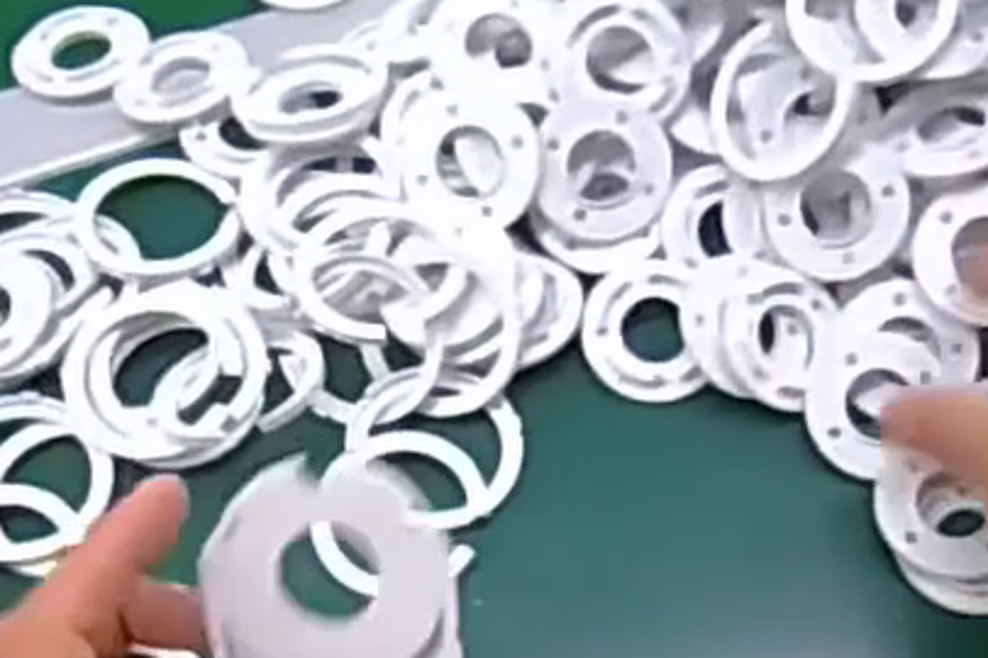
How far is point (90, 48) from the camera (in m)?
0.509
